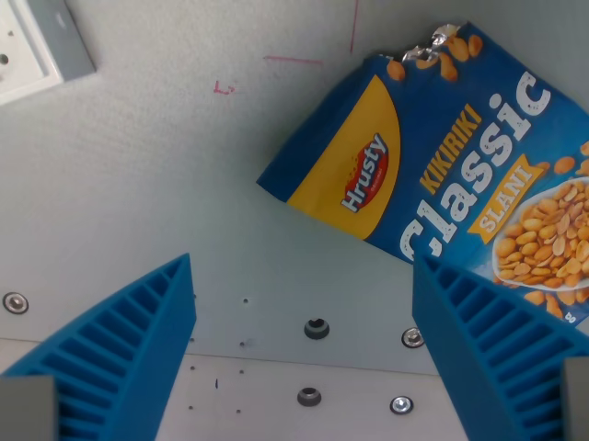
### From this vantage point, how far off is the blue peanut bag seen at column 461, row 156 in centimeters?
31.1 centimetres

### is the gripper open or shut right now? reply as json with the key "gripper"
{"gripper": "open"}

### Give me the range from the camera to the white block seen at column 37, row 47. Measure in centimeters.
27.8 centimetres

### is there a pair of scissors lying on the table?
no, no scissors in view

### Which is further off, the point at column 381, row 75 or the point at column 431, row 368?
The point at column 431, row 368

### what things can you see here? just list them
blue snack bag, white box-like object, gripper fingers, metal surface with screws

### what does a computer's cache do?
it keeps recently or often used data close at hand so it can be fetched faster.

